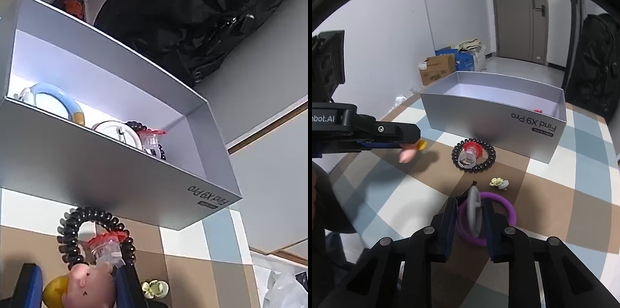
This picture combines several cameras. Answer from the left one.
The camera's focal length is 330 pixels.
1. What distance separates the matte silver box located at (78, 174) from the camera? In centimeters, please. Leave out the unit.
16.6
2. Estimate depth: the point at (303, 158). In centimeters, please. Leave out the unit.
61.7
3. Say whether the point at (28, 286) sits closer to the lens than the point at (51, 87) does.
yes
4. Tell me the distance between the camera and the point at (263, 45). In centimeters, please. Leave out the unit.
54.6
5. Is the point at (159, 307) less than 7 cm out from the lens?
no
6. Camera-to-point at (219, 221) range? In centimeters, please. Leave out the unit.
32.5
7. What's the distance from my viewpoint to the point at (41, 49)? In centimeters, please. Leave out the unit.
20.2
